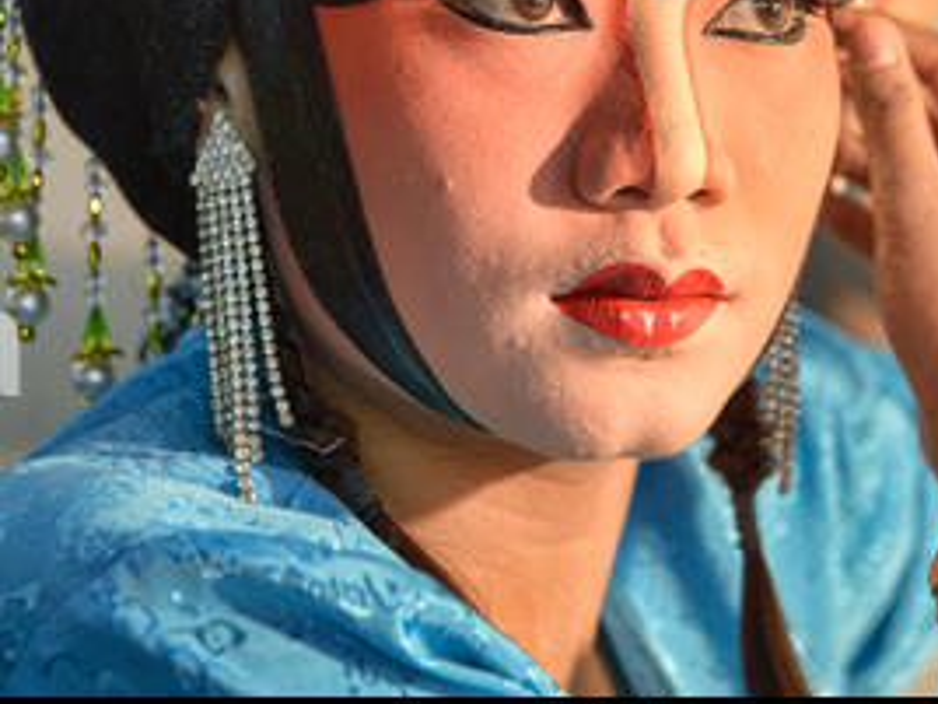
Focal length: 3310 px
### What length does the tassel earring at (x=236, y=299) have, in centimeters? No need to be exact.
approx. 9 centimeters

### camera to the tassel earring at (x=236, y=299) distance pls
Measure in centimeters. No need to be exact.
approx. 78 centimeters

